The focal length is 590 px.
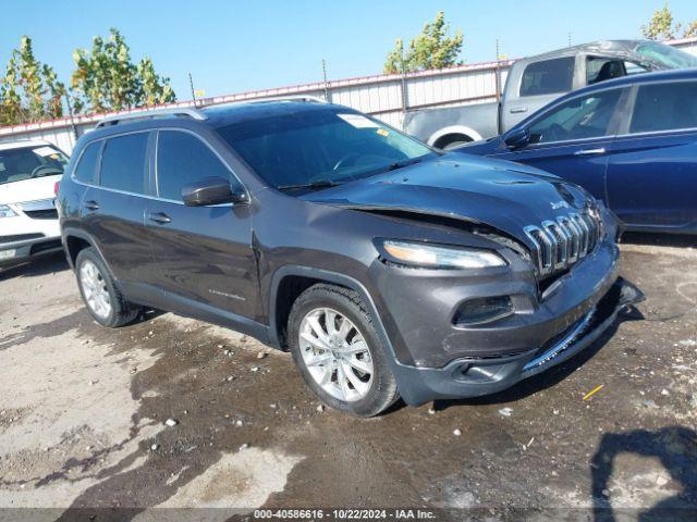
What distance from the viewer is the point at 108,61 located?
92.8 feet

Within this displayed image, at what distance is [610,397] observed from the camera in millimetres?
3174

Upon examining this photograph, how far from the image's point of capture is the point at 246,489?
284cm

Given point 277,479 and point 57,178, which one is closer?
point 277,479

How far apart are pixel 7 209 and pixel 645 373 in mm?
7441

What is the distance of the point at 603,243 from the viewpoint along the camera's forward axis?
346 centimetres

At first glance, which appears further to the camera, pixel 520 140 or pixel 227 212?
pixel 520 140

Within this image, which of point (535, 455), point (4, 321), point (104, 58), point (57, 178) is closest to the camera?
point (535, 455)

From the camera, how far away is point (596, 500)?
245cm

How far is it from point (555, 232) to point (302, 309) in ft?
4.57

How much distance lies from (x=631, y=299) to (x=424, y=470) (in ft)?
5.35

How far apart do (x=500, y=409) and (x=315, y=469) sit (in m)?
1.05

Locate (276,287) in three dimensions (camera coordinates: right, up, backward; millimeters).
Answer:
(-408, -150, -3330)

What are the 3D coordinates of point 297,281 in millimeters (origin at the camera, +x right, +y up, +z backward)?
(-284, -113, -3311)

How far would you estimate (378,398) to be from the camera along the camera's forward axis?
3.06 m

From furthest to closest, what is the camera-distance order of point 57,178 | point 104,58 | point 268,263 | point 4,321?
1. point 104,58
2. point 57,178
3. point 4,321
4. point 268,263

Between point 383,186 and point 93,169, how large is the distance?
2922 mm

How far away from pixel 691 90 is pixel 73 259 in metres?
5.71

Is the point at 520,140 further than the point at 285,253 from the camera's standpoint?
Yes

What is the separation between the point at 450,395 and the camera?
9.20 ft

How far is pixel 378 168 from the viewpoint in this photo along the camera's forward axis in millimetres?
3832

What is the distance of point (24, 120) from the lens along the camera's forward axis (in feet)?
95.0

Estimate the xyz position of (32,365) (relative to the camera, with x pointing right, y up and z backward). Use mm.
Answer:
(-2569, -853, -4801)
